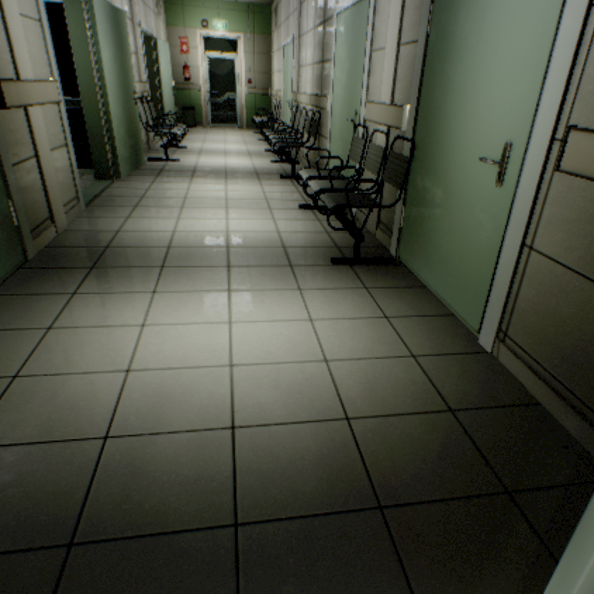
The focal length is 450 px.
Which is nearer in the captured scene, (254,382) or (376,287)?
(254,382)

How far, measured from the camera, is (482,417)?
1.97m

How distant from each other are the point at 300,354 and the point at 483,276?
118 centimetres

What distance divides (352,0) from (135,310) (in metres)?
4.47

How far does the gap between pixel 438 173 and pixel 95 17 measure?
491 centimetres

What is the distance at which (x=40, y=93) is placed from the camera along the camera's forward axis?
13.5 ft

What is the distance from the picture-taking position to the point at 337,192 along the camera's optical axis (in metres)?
4.20

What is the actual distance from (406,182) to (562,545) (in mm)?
3042

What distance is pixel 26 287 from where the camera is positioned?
3.18 meters

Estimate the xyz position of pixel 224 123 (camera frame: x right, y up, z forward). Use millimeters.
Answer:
(-2267, 5492, 15637)

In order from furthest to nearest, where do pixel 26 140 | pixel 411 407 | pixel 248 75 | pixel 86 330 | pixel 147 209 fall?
pixel 248 75
pixel 147 209
pixel 26 140
pixel 86 330
pixel 411 407

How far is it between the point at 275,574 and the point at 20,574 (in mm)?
732

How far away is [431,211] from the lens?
3348 millimetres

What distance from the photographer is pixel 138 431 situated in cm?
185

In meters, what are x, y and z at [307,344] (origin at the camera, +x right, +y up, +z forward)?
(0.07, -0.28, 2.56)

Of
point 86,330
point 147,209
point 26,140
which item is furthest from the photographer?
point 147,209

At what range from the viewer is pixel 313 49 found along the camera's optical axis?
315 inches

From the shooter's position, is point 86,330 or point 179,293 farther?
point 179,293

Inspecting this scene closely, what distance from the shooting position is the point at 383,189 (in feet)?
14.7

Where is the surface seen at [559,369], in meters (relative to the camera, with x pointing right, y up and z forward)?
(1.23, -0.34, 1.99)

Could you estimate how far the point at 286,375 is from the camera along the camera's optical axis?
2.26 metres

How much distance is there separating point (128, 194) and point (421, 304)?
4.24 m

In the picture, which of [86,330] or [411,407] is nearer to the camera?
[411,407]
